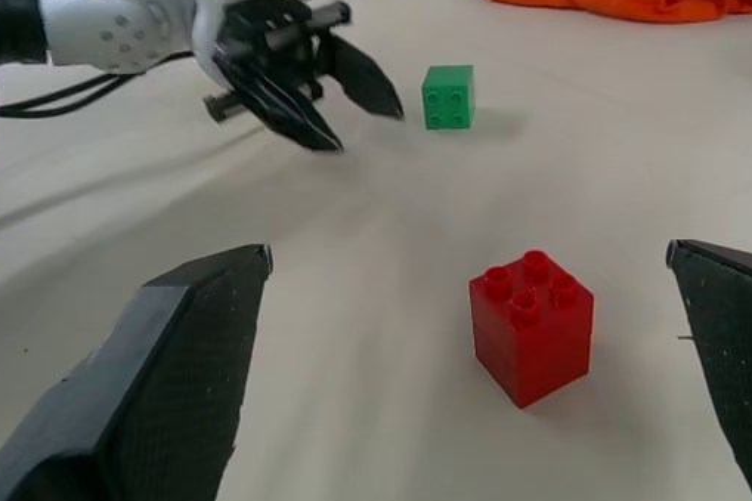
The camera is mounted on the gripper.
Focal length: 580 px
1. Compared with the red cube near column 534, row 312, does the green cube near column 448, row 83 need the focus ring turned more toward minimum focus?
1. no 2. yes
1.
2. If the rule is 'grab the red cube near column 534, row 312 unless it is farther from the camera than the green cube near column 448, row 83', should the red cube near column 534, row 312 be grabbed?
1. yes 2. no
1.
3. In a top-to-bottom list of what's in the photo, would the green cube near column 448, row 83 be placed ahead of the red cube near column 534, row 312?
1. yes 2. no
1.
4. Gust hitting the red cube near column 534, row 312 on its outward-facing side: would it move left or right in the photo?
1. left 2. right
1.
